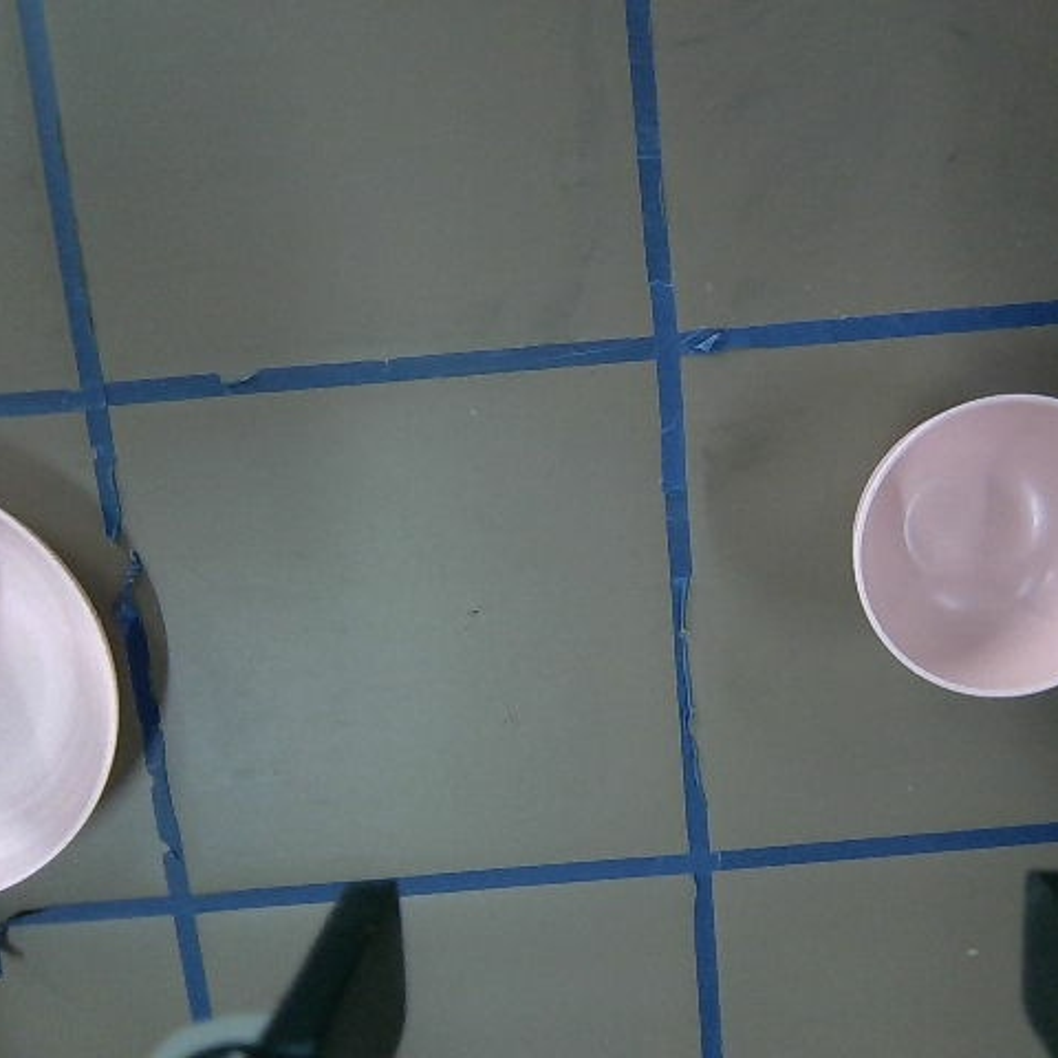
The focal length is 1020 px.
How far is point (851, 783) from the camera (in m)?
0.465
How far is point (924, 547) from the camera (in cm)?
44.2
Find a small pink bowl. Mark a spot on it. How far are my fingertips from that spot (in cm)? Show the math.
Where the fingertips would meet: pixel (706, 900), depth ≈ 16.0 cm
Small pink bowl: pixel (1006, 538), depth ≈ 43.6 cm
Forward = object depth − fingertip depth = 43.6 − 16.0 = 27.6 cm
Right of the fingertips ≈ 14.9 cm
Down from the fingertips ≈ -5.5 cm
Distance = √(forward² + right² + down²) = √(27.6² + 14.9² + (-5.5)²) = 31.8 cm
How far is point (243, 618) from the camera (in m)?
0.446
